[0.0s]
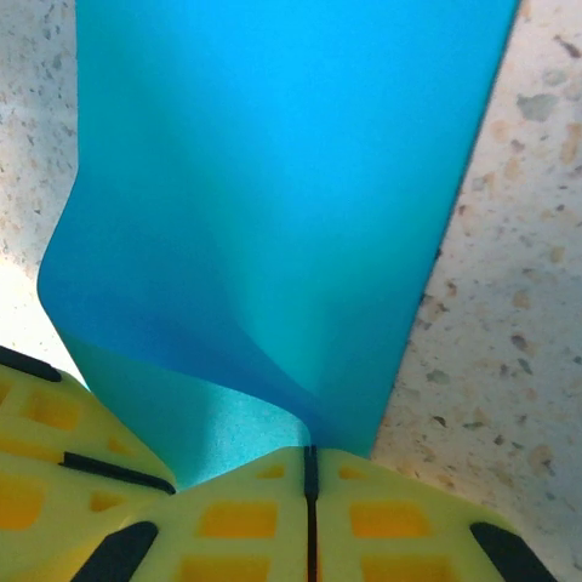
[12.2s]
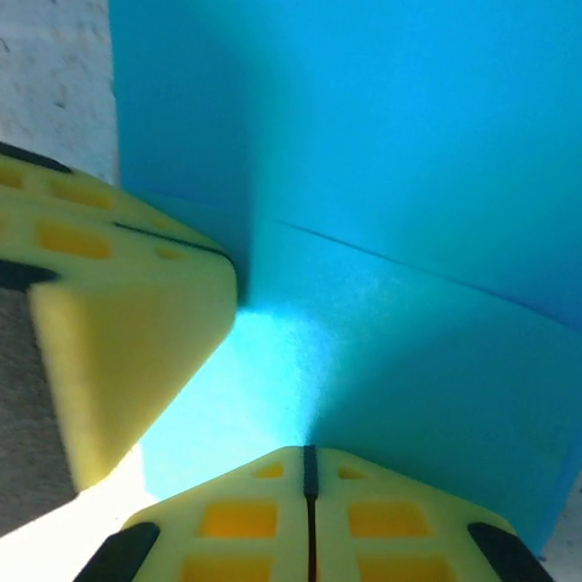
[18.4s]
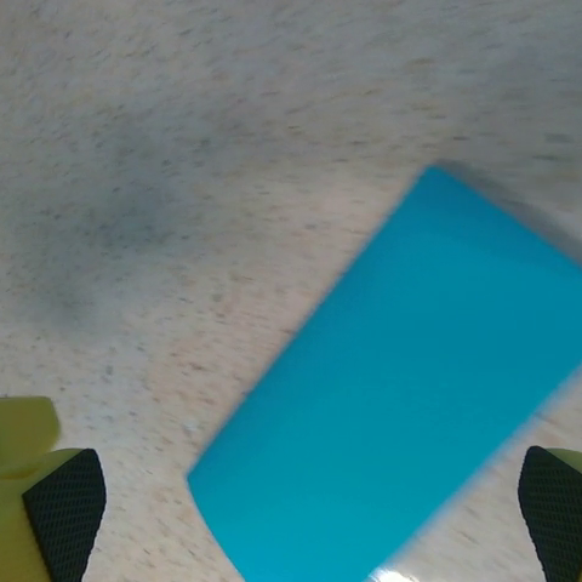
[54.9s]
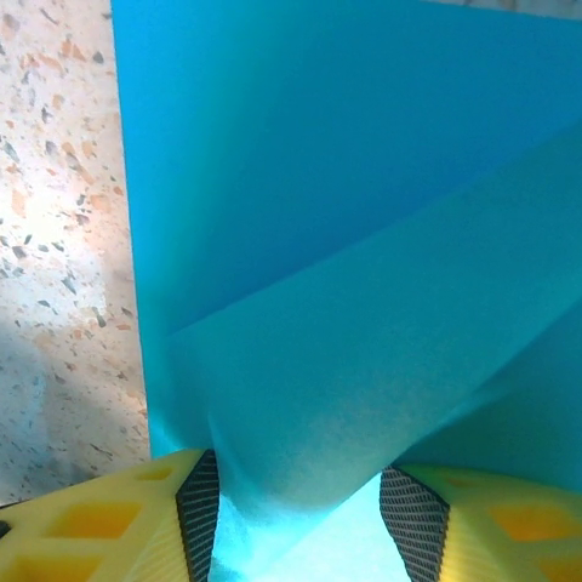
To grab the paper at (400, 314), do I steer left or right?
That's right.
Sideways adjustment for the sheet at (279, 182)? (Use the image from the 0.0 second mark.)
Close to 6 millimetres to the left.
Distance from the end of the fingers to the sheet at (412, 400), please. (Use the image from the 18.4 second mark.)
Looks like 123 millimetres.
